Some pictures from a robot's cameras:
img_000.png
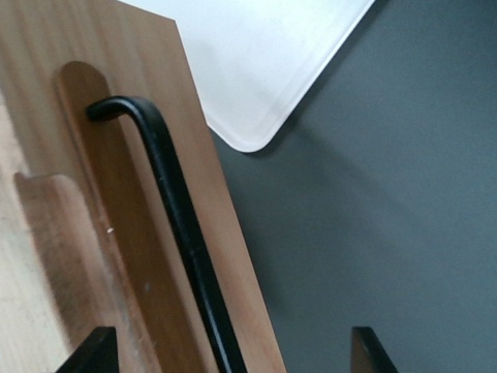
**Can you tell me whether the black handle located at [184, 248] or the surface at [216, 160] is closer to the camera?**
the black handle located at [184, 248]

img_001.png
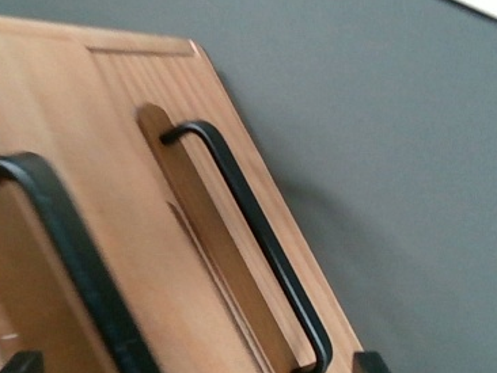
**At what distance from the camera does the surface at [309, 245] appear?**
0.431 metres

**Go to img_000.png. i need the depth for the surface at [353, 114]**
0.387 metres

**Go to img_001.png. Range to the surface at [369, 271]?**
0.416 metres

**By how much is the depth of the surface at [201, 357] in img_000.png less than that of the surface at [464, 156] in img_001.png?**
0.170 metres

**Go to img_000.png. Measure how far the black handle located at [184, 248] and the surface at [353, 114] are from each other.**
0.273 metres

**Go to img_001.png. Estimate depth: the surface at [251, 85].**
0.421 metres

